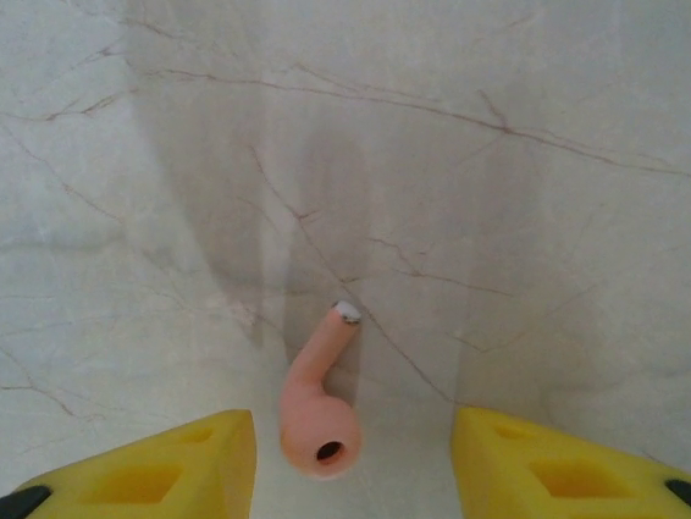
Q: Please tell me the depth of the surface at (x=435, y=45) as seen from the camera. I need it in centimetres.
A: It's about 7.9 centimetres away.
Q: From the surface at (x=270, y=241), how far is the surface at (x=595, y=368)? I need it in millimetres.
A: I get 64 millimetres.
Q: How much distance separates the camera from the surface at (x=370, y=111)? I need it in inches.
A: Its depth is about 3.3 inches.
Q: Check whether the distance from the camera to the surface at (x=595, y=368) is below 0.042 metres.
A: No
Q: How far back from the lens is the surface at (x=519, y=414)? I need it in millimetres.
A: 90 millimetres.
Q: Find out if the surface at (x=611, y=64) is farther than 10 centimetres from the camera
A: No
